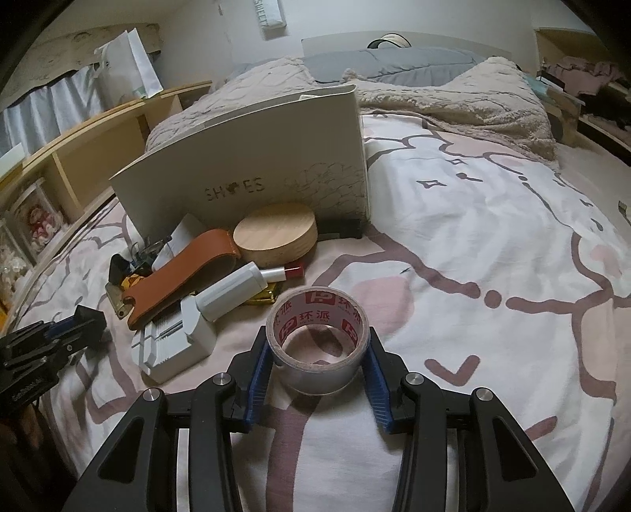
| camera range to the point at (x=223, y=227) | 23.6 centimetres |
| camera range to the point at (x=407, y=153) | 31.4 centimetres |
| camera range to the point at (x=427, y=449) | 4.6 centimetres |
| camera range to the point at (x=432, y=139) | 36.0 centimetres |
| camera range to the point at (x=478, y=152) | 29.6 centimetres |
